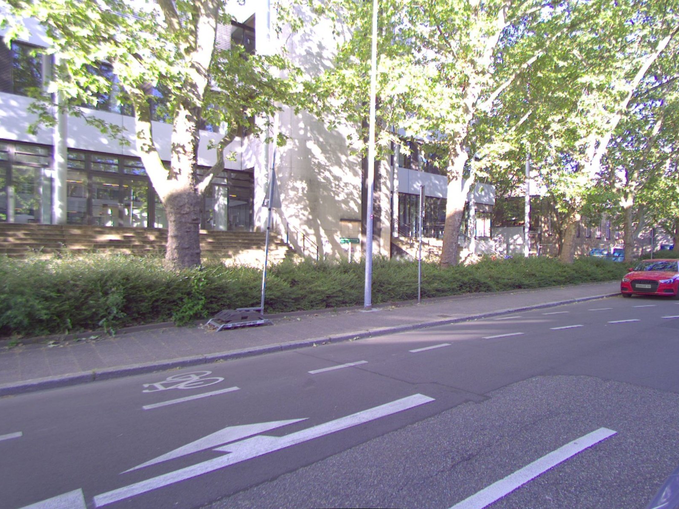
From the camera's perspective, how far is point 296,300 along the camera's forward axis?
32.3 feet

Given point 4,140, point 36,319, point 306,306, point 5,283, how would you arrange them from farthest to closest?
point 4,140, point 306,306, point 36,319, point 5,283

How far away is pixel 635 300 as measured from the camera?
1330 centimetres

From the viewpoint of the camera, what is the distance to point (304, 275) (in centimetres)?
1046

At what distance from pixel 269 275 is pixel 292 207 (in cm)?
971

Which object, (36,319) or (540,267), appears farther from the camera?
(540,267)

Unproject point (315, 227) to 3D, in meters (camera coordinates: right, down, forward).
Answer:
(-1.08, -1.17, 19.42)

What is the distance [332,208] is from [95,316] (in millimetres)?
13644

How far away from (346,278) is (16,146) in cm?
1923

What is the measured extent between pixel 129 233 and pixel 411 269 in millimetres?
9937

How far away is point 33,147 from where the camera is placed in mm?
21071

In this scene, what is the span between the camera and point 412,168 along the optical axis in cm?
3018

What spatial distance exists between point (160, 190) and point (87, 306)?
2.64 meters

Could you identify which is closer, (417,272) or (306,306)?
(306,306)

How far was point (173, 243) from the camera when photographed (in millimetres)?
8640

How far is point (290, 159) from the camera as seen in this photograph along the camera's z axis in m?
19.2

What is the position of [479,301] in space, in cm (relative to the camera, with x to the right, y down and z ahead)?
(413, 132, 1225)

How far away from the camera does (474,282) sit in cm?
1364

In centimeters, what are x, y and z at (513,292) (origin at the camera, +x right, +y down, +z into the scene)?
(613, 130, 1456)

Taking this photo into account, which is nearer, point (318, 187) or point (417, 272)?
point (417, 272)

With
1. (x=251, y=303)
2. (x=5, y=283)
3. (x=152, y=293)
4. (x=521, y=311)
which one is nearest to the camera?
(x=5, y=283)

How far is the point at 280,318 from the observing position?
29.7ft

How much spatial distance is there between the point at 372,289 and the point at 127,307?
596 centimetres
